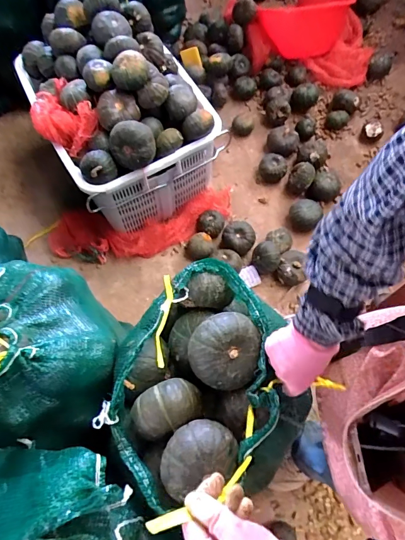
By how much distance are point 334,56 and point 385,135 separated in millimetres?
420

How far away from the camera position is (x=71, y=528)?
481 mm

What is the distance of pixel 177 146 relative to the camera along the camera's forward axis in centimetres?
101.9

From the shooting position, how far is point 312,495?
101.1 cm

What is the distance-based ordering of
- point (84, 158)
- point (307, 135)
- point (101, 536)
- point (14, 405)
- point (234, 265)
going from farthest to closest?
point (307, 135) > point (234, 265) > point (84, 158) > point (14, 405) > point (101, 536)

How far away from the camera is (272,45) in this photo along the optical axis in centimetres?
147.8

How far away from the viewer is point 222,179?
1408 millimetres

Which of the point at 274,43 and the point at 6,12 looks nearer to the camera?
the point at 6,12

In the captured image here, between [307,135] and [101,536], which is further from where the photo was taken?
[307,135]

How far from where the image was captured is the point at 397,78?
1559mm

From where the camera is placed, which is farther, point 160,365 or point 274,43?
point 274,43

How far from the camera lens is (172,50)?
155.2 cm

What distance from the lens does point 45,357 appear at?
1.787 feet

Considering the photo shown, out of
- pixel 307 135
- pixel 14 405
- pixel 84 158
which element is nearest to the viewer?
pixel 14 405

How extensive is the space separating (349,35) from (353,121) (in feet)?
1.39

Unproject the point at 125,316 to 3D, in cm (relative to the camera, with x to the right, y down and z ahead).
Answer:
(-24.1, 14.7, 116.4)

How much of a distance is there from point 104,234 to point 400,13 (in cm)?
169.3

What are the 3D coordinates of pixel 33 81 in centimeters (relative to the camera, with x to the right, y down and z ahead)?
(-48.7, -54.2, 106.9)

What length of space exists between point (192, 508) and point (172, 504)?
193 millimetres

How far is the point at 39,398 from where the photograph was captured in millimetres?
557

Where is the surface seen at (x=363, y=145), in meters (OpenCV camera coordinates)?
(0.639, -0.496, 1.480)

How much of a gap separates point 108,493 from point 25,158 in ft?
4.16

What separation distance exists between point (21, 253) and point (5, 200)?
0.997ft
